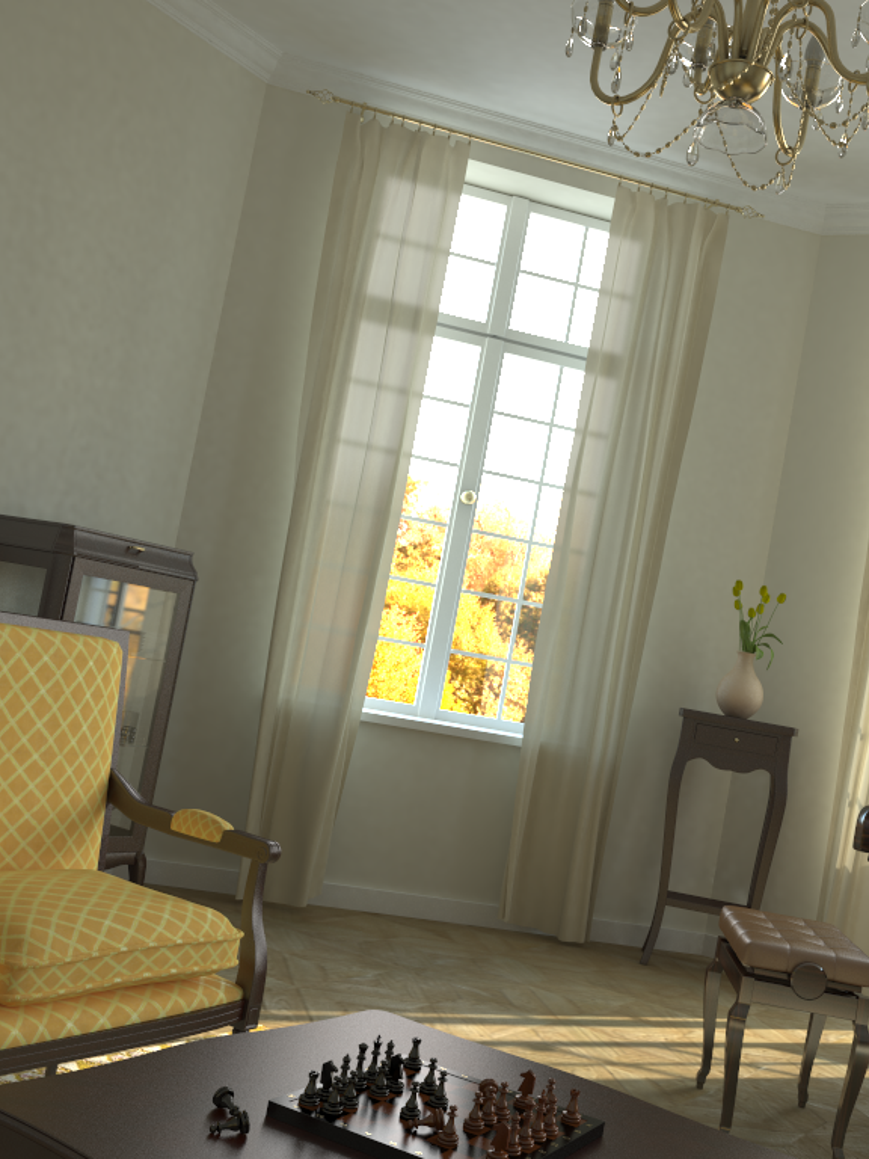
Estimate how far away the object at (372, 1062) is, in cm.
201.4
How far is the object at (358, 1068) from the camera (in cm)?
197.8
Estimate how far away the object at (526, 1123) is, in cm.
185.4
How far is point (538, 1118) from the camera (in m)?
1.875
